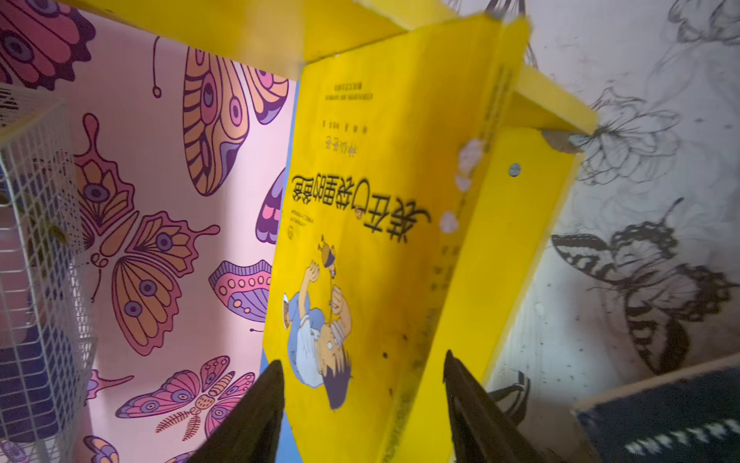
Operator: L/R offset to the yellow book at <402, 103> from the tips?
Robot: 1.5 cm to the right
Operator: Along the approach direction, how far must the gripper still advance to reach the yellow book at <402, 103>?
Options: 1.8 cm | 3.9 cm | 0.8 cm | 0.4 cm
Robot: 3.9 cm
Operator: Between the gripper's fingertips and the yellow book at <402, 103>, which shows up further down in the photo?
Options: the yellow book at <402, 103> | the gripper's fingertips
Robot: the gripper's fingertips
